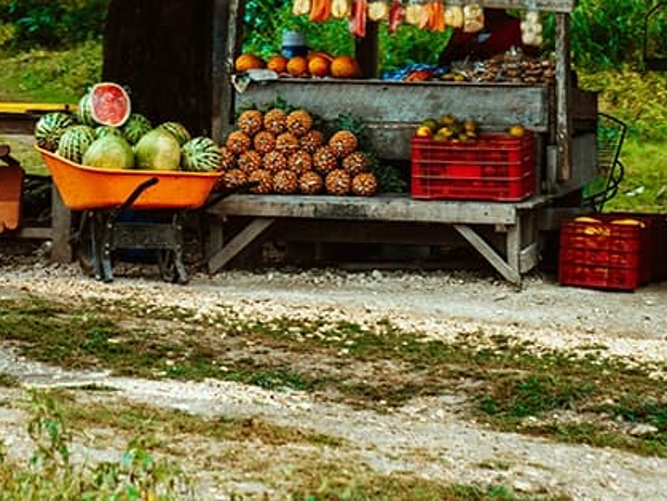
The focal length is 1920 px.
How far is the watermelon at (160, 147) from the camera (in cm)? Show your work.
Endpoints: (132, 149), (182, 149)
Physical size ≈ 31.4 cm
Apparent size = 182 - 132 = 50 px
Depth = focal length × physical size / apparent size = 1920 × 31.4 / 50 = 1205.8 cm
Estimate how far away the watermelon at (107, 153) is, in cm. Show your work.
Endpoints: (81, 157), (133, 157)
Physical size ≈ 32.9 cm
Apparent size = 133 - 81 = 52 px
Depth = focal length × physical size / apparent size = 1920 × 32.9 / 52 = 1214.8 cm
